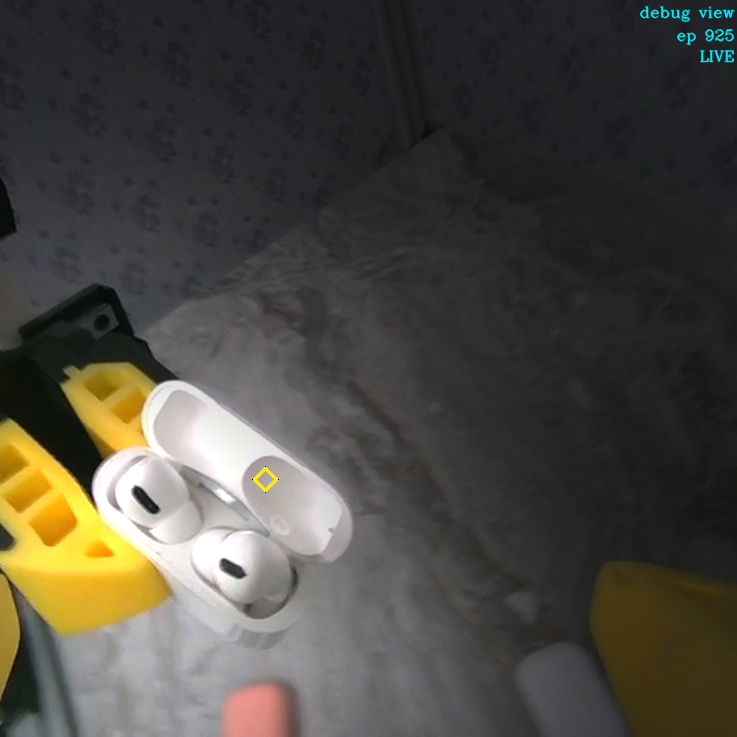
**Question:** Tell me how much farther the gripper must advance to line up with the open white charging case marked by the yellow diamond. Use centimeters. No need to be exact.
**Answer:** 4 cm more.

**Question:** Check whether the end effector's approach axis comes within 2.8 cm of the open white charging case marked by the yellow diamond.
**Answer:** Yep.

